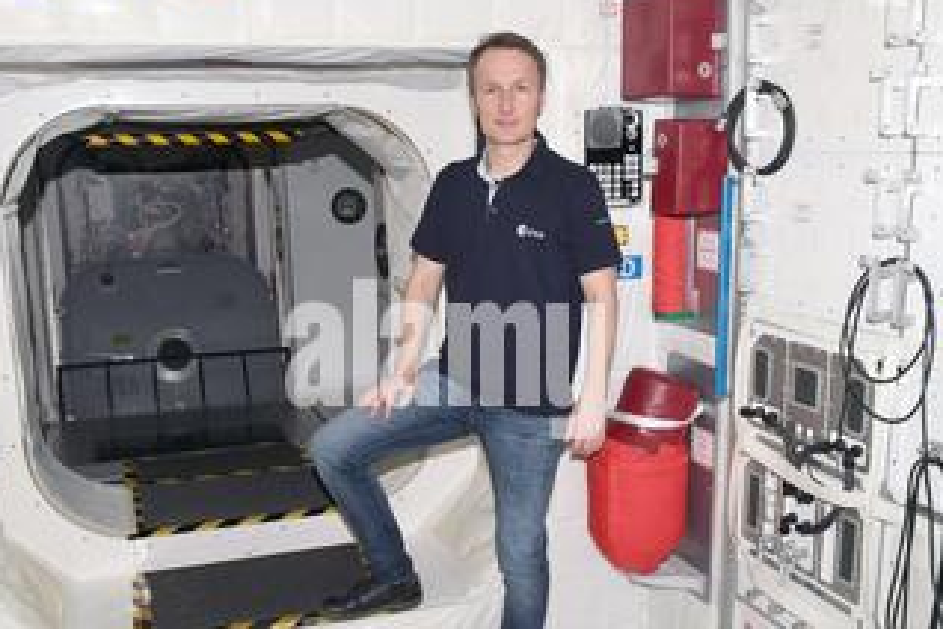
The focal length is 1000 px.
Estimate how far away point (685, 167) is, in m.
3.369
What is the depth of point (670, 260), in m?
3.580
